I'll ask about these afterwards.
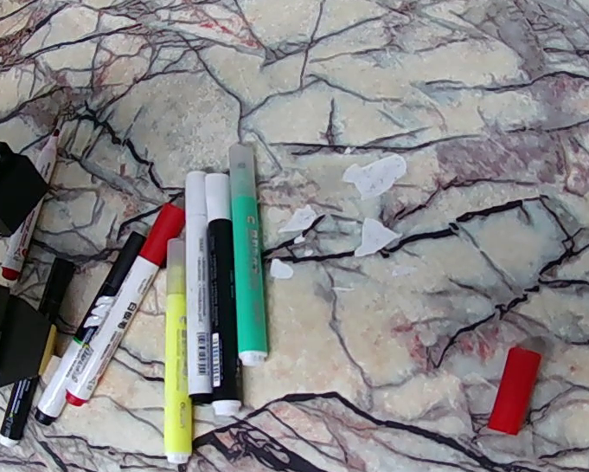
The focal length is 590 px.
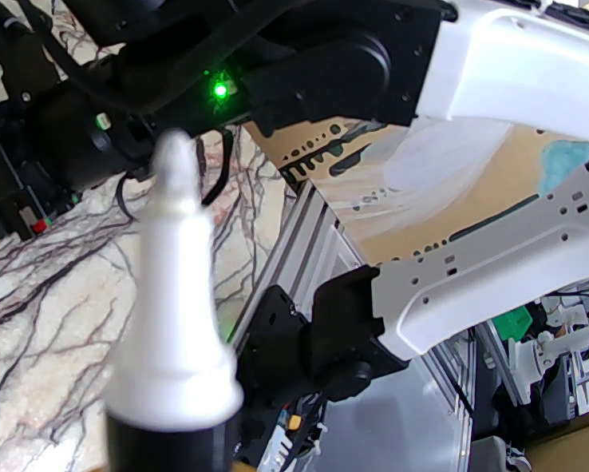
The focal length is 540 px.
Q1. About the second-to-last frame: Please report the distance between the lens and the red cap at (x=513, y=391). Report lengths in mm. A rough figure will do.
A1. Approx. 237 mm.

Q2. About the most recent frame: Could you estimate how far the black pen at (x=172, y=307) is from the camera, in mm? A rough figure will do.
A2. Approx. 52 mm.

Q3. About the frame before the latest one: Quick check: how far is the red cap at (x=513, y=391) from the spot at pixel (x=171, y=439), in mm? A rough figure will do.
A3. Approx. 181 mm.

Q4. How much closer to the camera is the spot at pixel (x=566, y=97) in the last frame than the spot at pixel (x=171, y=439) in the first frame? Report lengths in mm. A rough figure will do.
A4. 77 mm.

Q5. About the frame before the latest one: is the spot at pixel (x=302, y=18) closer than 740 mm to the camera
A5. Yes.

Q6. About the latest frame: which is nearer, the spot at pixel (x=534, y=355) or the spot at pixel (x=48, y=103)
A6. The spot at pixel (x=48, y=103).

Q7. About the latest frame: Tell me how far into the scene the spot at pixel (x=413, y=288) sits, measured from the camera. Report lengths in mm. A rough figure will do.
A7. Approx. 376 mm.

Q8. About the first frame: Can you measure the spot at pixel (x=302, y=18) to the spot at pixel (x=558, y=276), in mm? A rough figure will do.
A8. Approx. 244 mm.

